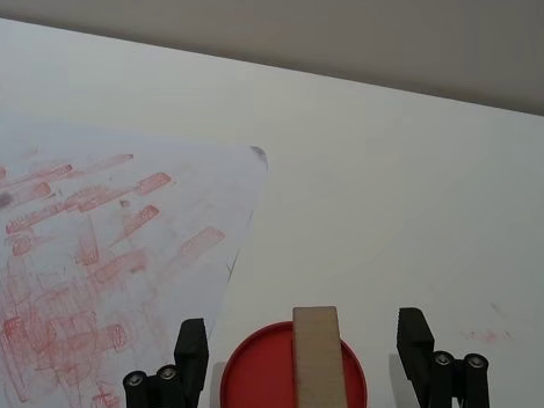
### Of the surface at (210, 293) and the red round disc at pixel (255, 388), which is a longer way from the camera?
surface at (210, 293)

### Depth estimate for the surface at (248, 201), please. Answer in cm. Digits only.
28

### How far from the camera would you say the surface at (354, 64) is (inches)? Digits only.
14

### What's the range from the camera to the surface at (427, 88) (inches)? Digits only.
13

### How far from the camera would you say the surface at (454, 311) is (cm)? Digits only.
23

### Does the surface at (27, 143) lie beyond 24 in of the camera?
No.

